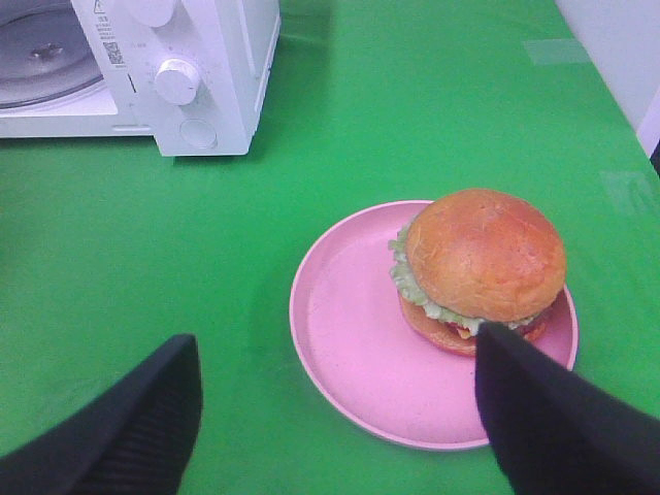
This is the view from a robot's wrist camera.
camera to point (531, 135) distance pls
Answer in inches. 21.9
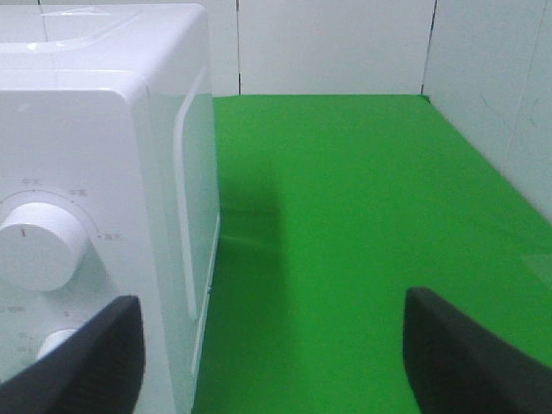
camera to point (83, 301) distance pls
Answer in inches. 9.5
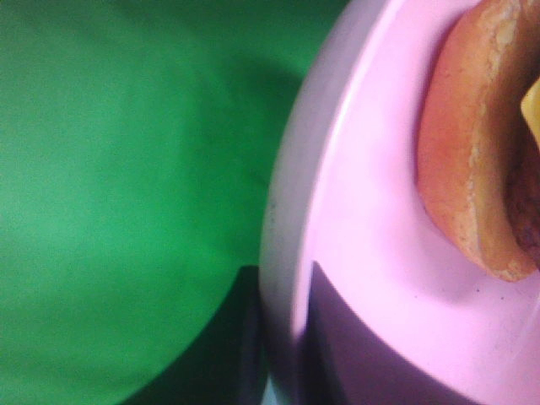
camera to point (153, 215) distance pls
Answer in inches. 8.1
